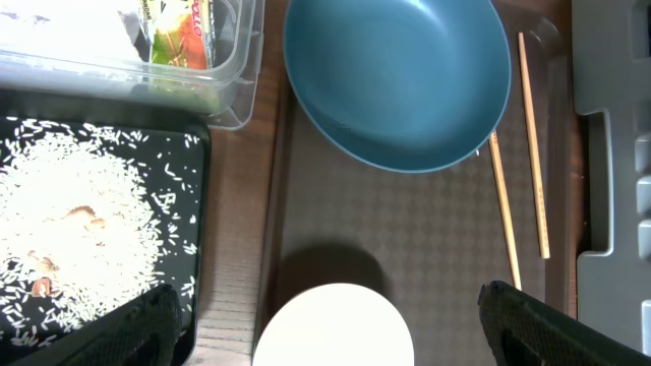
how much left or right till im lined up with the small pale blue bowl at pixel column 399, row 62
Right 2.7 inches.
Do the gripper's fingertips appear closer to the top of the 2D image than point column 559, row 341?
Yes.
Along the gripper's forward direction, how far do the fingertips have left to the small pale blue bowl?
About 10.5 inches.
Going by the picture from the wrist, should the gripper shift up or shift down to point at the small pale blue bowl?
Up.
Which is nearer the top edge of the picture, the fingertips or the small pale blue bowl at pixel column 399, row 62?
The small pale blue bowl at pixel column 399, row 62.
